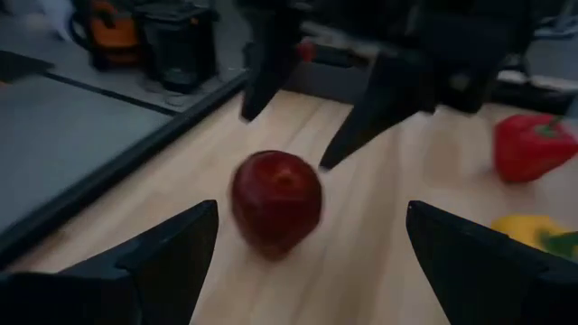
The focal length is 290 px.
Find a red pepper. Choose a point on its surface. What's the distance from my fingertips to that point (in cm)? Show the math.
Where the fingertips would meet: at (318, 216), depth ≈ 11.0 cm
Red pepper: at (535, 144), depth ≈ 29.5 cm
Ahead = object depth - fingertip depth = 29.5 - 11.0 = 18.5 cm
Right of the fingertips ≈ 23.9 cm
Down from the fingertips ≈ -4.0 cm
Straight-line distance = sqrt(ahead^2 + right^2 + down^2) = sqrt(18.5^2 + 23.9^2 + (-4.0)^2) = 30.5 cm
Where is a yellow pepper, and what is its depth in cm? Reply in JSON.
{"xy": [533, 229], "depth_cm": 18.9}
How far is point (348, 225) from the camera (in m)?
0.28
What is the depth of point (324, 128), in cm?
41.0
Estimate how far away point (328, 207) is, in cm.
29.8
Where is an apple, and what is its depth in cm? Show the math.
Location: (275, 184)
Edge pixels: (240, 165), (308, 233)
Apparent span = sqrt((308 - 240)^2 + (233 - 165)^2) = 96 px
True span ≈ 7.2 cm
Distance = focal length * true span / apparent span = 290 * 7.2 / 96 = 21.8 cm
